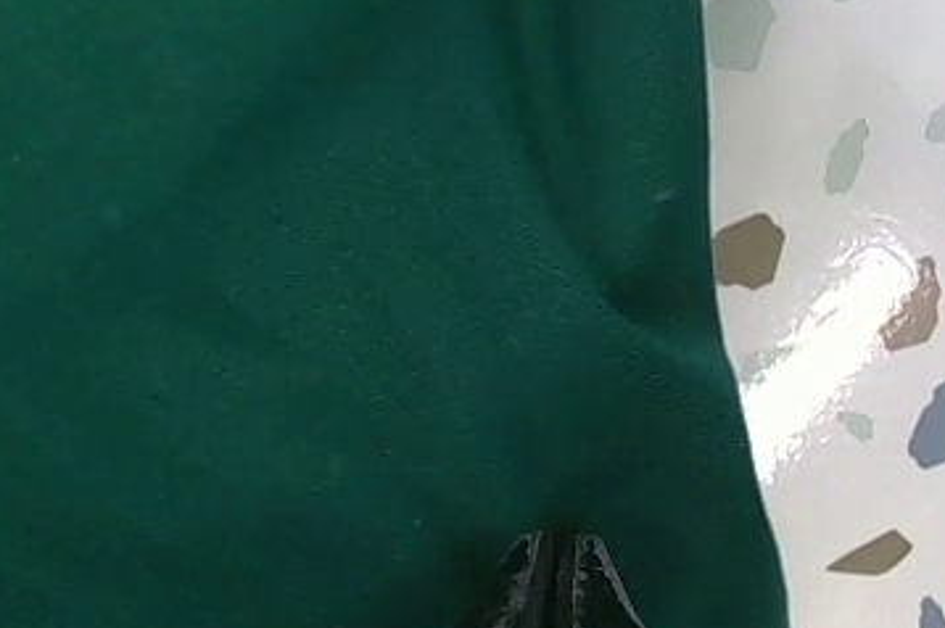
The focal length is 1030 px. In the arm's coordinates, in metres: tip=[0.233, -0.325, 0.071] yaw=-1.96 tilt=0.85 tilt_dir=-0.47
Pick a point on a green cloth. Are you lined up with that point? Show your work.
Green cloth: pixel (236, 265)
Where the gripper would land if it went straight down: (544, 502)
Gap right in the image ≈ -0.050 m
Gap up in the image ≈ 0.042 m
Image right, in the arm's axes = (cos(yaw), sin(yaw)) = (cos(-1.96), sin(-1.96)) = (-0.379, -0.925)
Image up, in the arm's axes = (-sin(yaw), cos(yaw)) = (0.925, -0.379)
Move = gap right × image right + gap up × image up = -0.050 × (-0.379, -0.925) + 0.042 × (0.925, -0.379) = (0.058, 0.030) m
Target = tip + move = (0.233, -0.325) + (0.058, 0.030) = (0.291, -0.295) m
Length of the move = √(0.058² + 0.030²) = 0.065 m
Lined up (within 0.02 m)? 0.065 ≥ 0.02, so no
